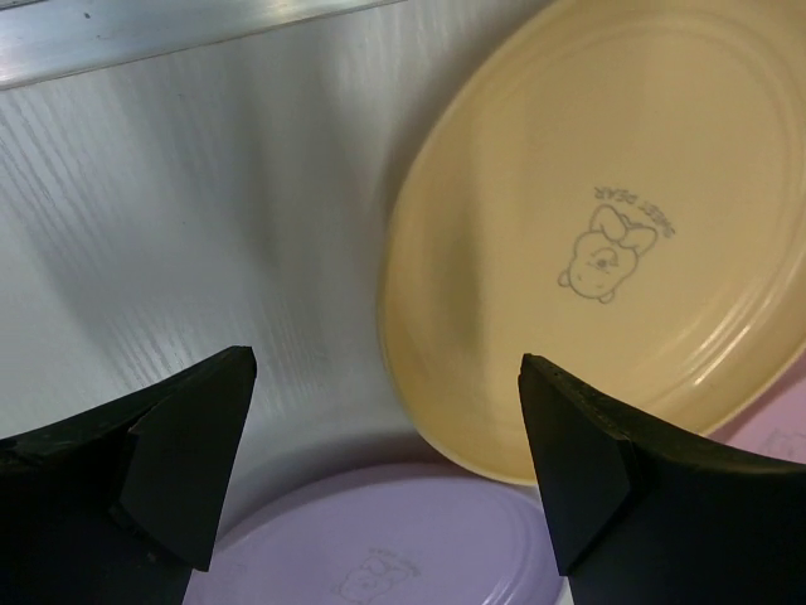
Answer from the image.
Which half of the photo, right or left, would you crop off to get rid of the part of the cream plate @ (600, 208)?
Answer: Right
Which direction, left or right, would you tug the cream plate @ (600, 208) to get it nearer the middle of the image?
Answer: Left
